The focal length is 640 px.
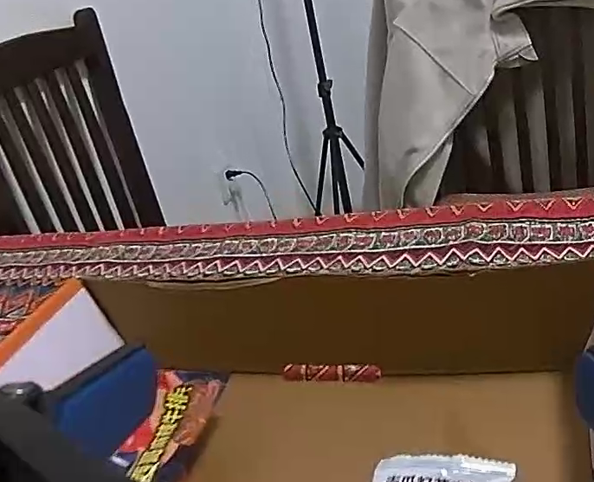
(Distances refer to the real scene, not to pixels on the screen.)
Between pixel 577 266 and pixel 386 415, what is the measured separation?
0.128 meters

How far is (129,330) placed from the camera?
0.416 meters

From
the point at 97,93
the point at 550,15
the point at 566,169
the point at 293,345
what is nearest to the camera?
the point at 293,345

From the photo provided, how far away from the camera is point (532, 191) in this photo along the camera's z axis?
1.066 m

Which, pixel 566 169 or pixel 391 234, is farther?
pixel 566 169

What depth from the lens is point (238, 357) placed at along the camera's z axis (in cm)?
39.4

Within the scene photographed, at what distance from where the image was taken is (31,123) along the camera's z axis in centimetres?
96.5

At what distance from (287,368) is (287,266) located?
0.145 meters

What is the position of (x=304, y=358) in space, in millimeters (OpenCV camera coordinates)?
(4, 70, 379)

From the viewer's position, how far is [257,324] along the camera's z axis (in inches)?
14.86

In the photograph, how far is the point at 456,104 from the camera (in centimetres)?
100.0

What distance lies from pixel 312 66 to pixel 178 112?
504 millimetres

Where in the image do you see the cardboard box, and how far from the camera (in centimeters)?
(368, 308), 34.9 centimeters

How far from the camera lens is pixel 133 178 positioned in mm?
1190

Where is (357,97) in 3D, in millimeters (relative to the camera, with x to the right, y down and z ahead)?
(166, -402, 1770)

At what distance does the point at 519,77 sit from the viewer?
0.998 metres

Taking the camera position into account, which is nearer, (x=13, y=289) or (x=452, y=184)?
(x=13, y=289)

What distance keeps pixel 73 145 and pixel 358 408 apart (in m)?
0.864
